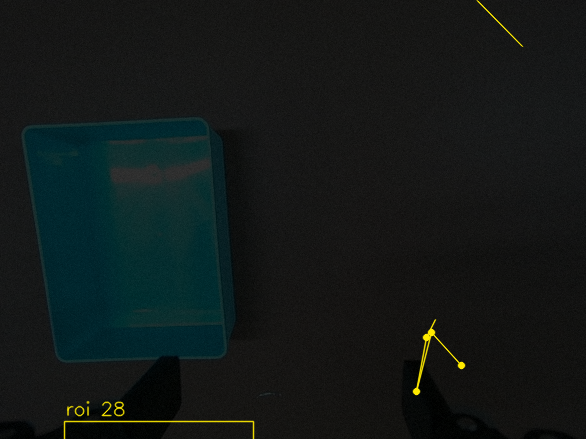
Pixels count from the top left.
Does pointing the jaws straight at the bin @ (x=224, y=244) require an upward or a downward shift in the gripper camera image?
up

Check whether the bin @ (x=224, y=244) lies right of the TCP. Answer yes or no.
no

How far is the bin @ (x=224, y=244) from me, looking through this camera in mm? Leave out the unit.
544

